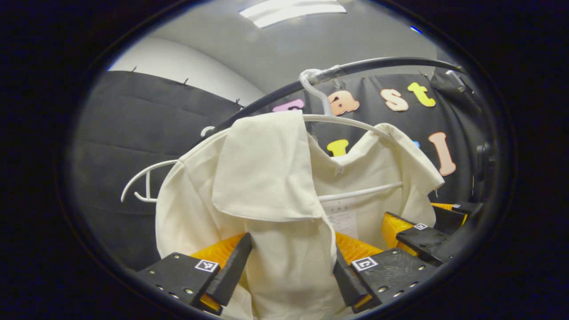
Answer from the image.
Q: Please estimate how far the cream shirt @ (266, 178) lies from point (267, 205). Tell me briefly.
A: Around 2.1 cm.
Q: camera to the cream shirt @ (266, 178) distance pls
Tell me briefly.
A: Around 9.4 cm.
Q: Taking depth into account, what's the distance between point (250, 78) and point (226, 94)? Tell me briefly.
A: That's roughly 86.1 cm.
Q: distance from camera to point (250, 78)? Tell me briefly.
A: Estimated at 199.9 cm.
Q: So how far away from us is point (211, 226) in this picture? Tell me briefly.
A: The camera is 10.8 cm from point (211, 226).
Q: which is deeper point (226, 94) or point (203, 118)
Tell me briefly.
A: Point (226, 94), I'd say.
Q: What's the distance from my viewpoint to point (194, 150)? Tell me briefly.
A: Maybe 11.2 cm.
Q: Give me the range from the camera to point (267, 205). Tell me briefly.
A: Around 8.6 cm.
